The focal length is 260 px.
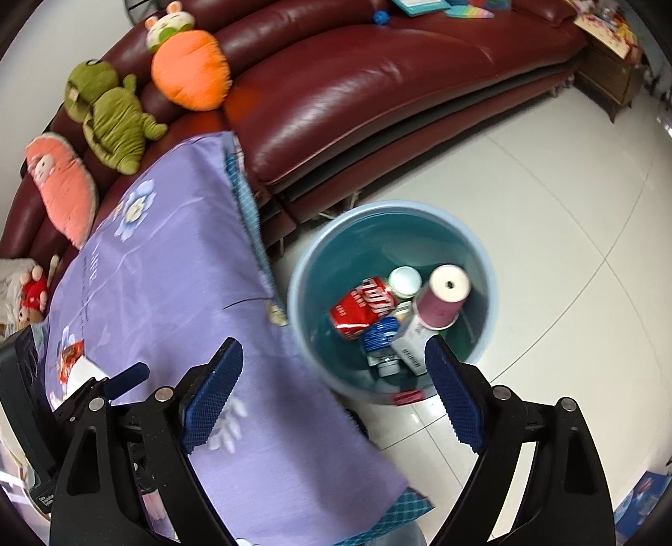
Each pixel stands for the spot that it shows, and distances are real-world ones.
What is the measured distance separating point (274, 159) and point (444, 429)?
29.09 inches

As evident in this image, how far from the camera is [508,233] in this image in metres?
0.66

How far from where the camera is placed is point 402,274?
35.7 centimetres

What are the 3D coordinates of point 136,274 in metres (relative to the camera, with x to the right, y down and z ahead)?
(-0.309, 0.002, 0.322)

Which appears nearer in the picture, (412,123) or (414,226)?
(414,226)

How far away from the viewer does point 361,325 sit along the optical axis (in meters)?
0.35

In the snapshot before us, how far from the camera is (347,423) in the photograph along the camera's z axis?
24.7 cm

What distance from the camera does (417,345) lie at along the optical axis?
348 millimetres

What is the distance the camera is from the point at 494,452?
46 millimetres

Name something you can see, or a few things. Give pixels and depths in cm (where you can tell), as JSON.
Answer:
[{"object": "table", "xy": [166, 273], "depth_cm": 29.5}, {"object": "white tiled floor", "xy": [552, 199], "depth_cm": 64.2}, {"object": "dark red sofa", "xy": [359, 80], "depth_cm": 45.1}, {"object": "small red-and-white wrapper", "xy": [71, 352]}, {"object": "small white rabbit", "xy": [169, 24]}]

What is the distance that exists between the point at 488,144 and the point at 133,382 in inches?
44.63

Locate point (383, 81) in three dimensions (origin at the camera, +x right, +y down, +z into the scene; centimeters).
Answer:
(10.3, -41.0, 44.9)

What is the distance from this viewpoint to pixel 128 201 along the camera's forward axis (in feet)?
1.38

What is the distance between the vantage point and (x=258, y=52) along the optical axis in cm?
64.7

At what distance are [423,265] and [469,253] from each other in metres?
0.11

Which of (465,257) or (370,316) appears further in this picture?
(370,316)

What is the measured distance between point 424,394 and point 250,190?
456 millimetres

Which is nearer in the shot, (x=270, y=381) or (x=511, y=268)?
(x=270, y=381)
